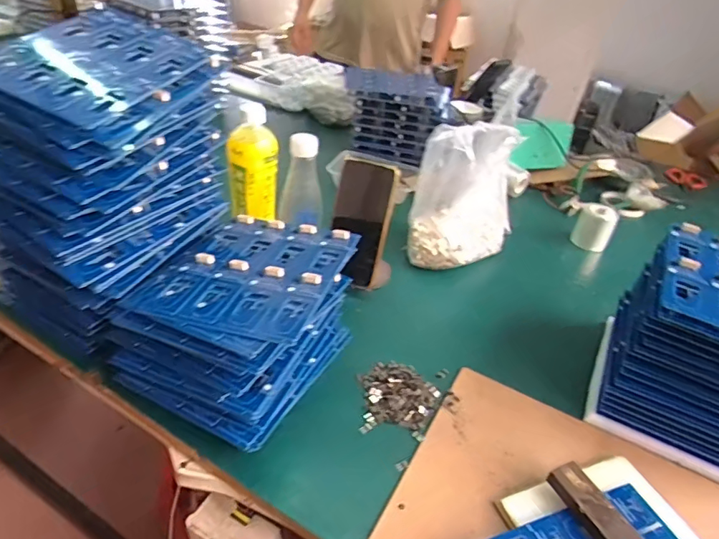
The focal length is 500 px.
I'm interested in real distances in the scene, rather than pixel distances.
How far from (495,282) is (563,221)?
8.73 inches

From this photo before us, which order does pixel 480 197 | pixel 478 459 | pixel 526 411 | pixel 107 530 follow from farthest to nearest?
pixel 107 530 > pixel 480 197 > pixel 526 411 > pixel 478 459

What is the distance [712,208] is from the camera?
81.2 centimetres

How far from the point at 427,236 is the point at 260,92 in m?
0.68

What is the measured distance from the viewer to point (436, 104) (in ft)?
3.13

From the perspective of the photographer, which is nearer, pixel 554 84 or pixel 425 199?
pixel 425 199

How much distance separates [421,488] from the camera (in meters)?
0.46

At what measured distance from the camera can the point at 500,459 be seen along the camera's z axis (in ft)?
1.61

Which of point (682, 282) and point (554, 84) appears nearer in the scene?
point (682, 282)

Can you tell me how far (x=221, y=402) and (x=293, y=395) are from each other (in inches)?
3.27

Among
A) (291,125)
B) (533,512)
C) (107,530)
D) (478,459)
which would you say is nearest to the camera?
(533,512)

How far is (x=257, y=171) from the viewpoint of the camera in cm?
65.7

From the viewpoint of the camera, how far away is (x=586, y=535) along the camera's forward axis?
412 mm

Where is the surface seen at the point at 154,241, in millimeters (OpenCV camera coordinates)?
(-218, -30, 529)

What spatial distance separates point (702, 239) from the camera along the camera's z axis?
522 millimetres

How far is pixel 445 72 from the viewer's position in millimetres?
1238

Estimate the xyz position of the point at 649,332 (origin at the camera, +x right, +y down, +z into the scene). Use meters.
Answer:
(0.277, 0.061, 0.476)

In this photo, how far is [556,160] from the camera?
94.0 centimetres

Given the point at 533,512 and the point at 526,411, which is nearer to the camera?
the point at 533,512

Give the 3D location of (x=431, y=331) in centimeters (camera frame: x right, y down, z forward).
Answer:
(10.3, 8.8, 71.0)

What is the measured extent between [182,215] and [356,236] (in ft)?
0.65

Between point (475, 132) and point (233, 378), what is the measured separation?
44.5cm

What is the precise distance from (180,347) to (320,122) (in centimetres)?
83.8
